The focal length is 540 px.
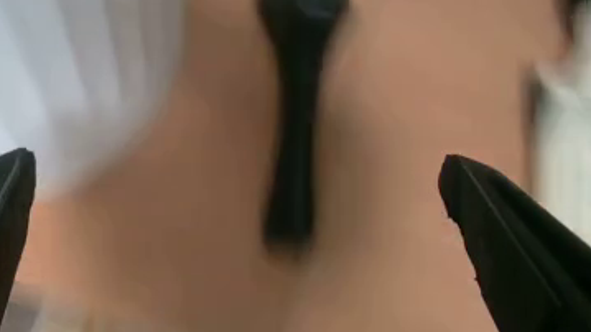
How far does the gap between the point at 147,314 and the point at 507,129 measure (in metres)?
0.192

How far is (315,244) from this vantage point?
233mm

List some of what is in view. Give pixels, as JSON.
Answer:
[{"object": "black utensil", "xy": [290, 117]}]

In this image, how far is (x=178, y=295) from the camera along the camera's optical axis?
0.210m

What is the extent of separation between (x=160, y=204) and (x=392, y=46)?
14.6 centimetres

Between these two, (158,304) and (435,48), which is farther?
(435,48)

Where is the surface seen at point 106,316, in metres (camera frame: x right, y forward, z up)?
(-0.074, 0.200, -0.059)

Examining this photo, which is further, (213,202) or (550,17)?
(550,17)

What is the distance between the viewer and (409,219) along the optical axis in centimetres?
24.8

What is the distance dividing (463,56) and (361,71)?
0.186ft

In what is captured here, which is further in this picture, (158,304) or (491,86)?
(491,86)

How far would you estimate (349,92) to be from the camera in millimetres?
271

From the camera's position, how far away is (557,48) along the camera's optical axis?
31.0 centimetres

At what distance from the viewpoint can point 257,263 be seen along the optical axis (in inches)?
8.77

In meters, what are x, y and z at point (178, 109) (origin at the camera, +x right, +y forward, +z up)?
(-0.054, 0.242, 0.026)

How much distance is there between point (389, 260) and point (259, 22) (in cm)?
13.1

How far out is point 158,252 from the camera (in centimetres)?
21.4

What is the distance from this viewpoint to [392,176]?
25.6 cm
